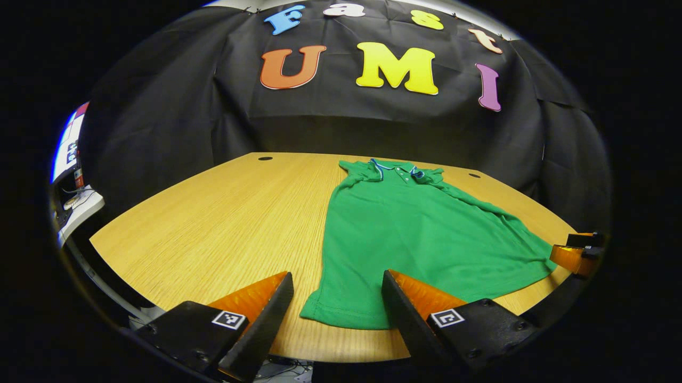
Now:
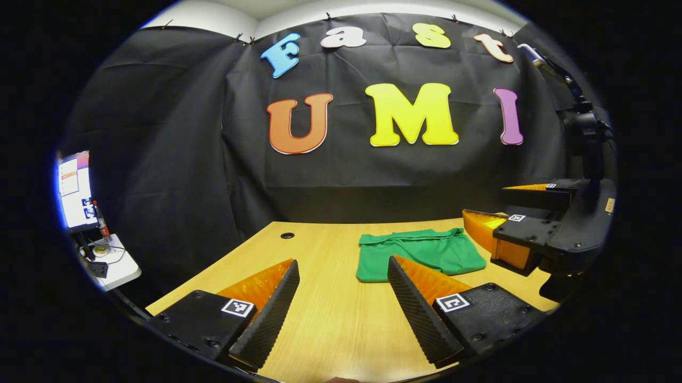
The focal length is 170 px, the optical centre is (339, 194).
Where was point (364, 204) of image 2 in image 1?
[343, 135]
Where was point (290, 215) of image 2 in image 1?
[269, 144]
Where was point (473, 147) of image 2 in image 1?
[451, 101]
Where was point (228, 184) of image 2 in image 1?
[214, 119]
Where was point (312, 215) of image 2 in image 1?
[292, 144]
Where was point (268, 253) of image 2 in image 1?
[246, 173]
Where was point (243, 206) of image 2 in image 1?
[225, 139]
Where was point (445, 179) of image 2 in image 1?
[422, 121]
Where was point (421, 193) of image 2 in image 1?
[399, 130]
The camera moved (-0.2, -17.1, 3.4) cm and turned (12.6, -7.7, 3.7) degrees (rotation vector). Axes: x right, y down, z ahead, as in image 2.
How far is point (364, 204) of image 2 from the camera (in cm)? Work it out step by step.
In image 1: (343, 135)
Lens distortion: too large to triangulate
Estimated depth ≈ 64.2 cm
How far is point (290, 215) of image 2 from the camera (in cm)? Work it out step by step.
In image 1: (269, 144)
Lens distortion: too large to triangulate
Estimated depth ≈ 69.2 cm
